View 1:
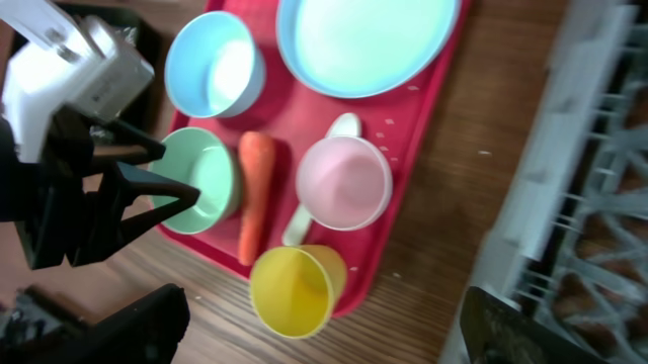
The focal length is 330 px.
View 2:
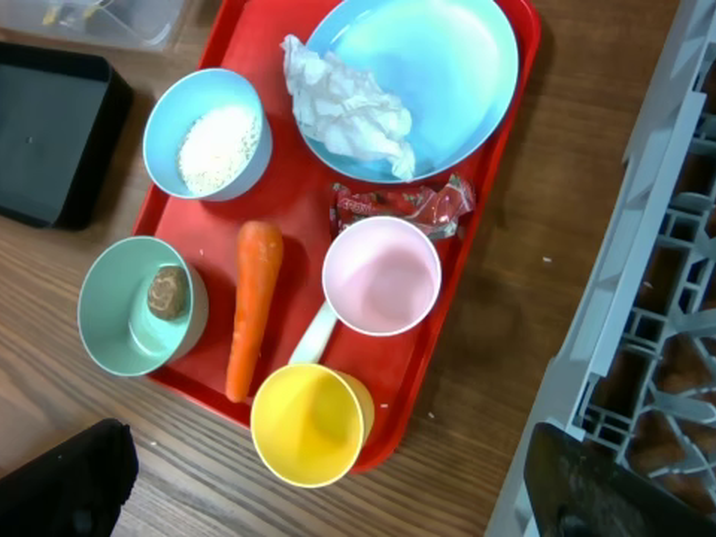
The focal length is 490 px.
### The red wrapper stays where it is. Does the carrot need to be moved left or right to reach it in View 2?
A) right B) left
A

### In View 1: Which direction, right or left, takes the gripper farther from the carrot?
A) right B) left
A

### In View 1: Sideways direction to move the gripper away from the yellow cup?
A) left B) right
B

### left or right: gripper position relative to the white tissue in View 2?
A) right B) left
B

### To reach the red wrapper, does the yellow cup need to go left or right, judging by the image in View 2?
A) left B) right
B

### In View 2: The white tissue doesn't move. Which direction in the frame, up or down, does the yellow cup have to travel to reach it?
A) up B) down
A

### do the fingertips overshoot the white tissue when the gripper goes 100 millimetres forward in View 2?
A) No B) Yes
A

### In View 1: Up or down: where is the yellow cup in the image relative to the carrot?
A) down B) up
A

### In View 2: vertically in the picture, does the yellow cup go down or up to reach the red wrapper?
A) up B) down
A

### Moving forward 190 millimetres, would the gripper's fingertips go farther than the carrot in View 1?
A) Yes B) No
B

